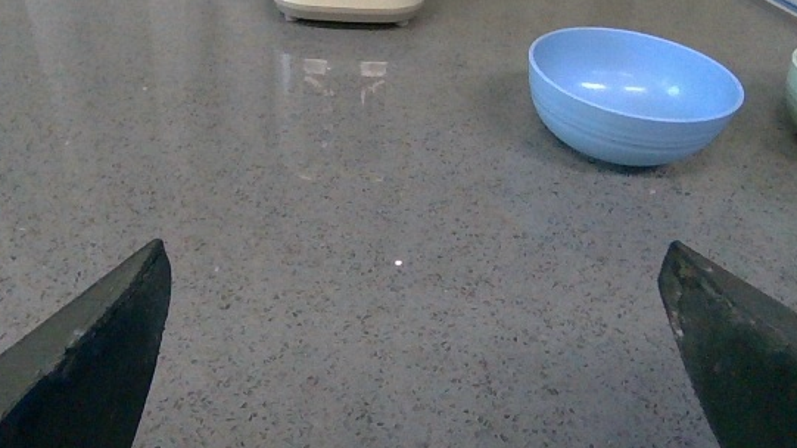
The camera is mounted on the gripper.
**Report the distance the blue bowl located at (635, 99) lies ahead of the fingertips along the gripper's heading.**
Looks like 12.8 inches.

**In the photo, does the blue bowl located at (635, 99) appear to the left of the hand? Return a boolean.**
False

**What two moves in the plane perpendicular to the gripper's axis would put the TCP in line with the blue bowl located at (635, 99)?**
Move 8.1 inches to the right and 5.0 inches down.

